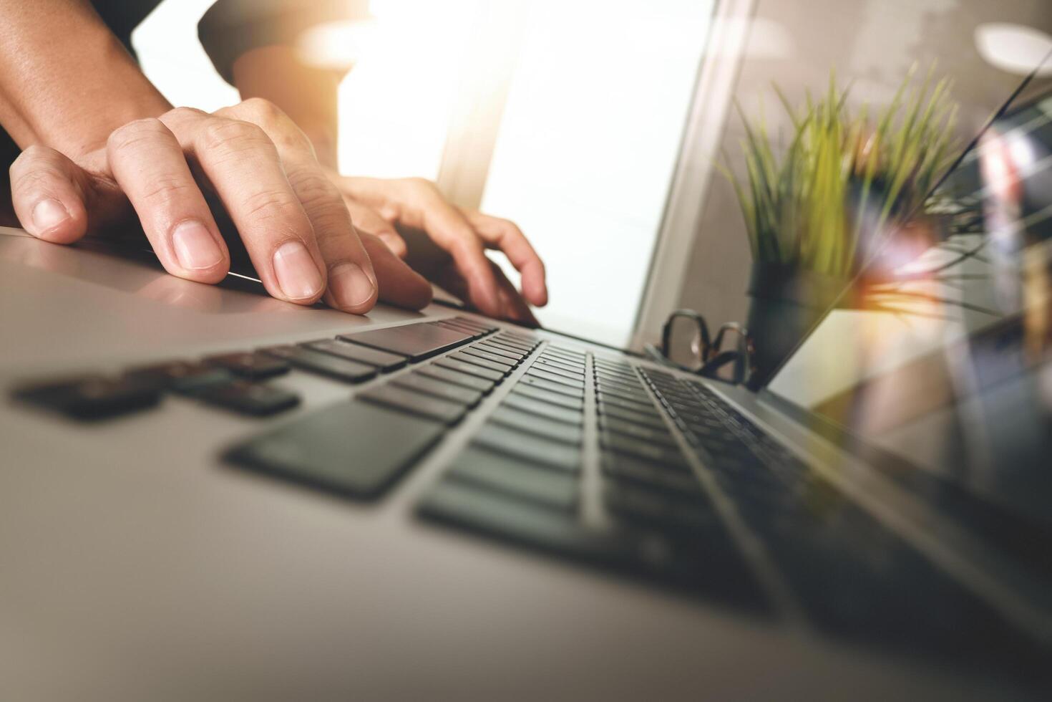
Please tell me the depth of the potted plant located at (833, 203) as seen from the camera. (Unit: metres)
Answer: approx. 0.466 metres
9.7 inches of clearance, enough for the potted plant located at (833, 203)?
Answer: yes
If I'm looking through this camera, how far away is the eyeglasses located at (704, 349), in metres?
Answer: approx. 0.479 metres
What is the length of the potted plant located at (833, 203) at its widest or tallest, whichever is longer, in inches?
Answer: approx. 10.1 inches
